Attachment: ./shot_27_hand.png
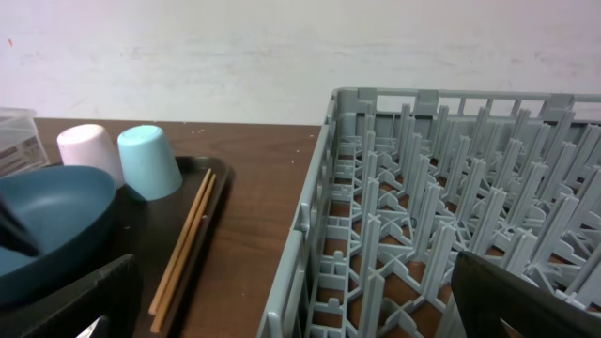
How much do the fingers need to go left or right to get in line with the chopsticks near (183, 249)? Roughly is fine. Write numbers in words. One hundred twenty-two millimetres left.
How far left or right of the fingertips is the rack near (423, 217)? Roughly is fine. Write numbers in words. One hundred seventeen millimetres right.
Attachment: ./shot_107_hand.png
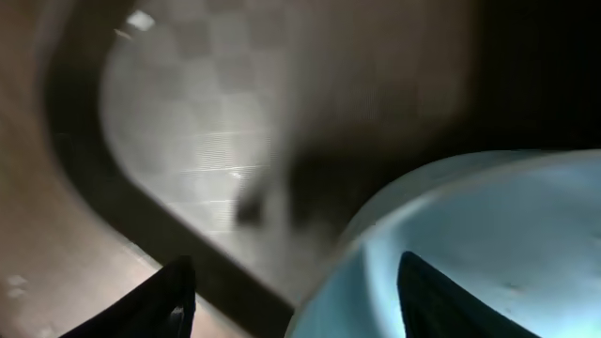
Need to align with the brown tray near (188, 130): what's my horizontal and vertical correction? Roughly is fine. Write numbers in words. Forty millimetres left, thirty-seven millimetres up.
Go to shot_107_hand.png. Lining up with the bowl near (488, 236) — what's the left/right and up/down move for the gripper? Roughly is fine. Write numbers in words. Sixty-five millimetres right, seven millimetres up.
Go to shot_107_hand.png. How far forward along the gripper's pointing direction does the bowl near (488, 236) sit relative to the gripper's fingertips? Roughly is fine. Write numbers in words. Thirteen millimetres.
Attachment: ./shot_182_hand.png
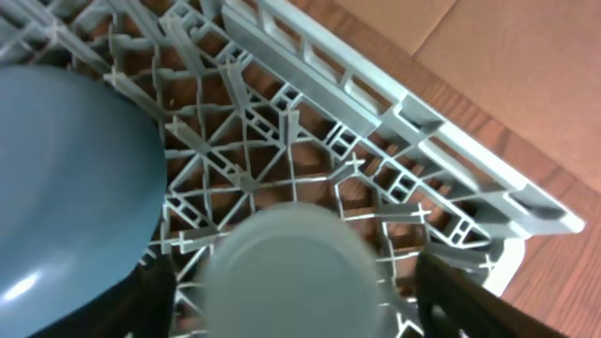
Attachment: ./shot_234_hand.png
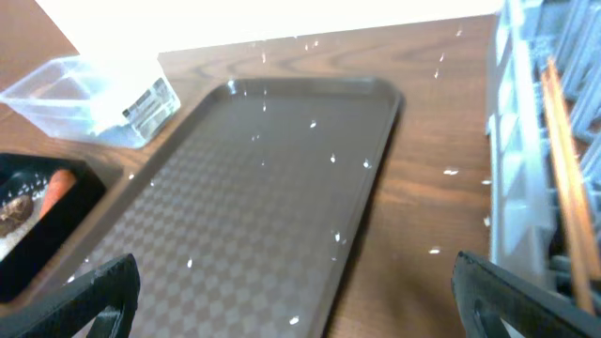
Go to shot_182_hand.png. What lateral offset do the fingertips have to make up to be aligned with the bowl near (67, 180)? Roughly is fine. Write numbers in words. One hundred twenty-five millimetres left.
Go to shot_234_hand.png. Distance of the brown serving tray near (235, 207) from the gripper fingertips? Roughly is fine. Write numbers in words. Two hundred forty-one millimetres.
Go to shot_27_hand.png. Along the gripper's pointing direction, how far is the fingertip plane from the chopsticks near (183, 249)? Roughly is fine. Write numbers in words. One hundred eighty-three millimetres.
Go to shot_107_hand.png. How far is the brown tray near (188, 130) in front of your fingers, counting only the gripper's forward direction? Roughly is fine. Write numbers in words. Thirty-five millimetres.
